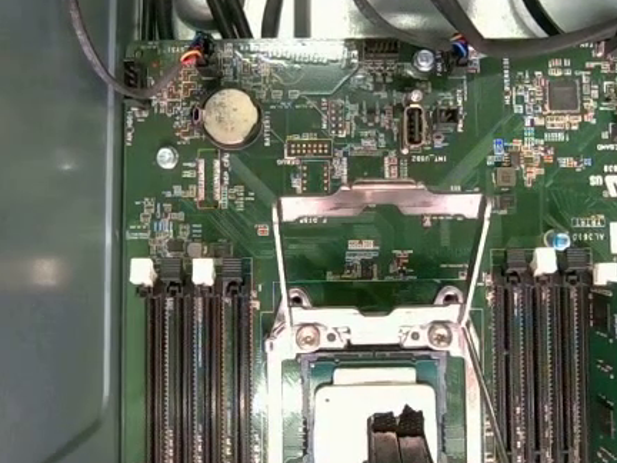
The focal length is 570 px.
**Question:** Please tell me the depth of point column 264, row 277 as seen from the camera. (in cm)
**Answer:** 20.7 cm

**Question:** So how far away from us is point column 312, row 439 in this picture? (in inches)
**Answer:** 7.9 in

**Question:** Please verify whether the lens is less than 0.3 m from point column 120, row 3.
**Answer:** Yes

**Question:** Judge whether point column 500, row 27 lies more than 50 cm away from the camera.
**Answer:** No

